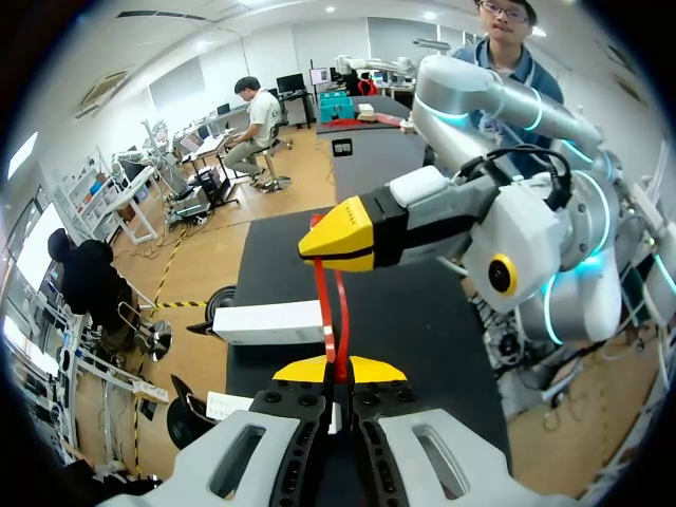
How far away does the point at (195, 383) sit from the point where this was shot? around 114.1 cm
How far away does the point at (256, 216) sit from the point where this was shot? around 221.5 cm
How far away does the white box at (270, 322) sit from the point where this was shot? around 46.2 cm
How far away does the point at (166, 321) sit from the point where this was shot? around 144.6 cm
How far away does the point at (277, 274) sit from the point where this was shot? around 68.4 cm
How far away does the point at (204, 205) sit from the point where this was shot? around 221.5 cm
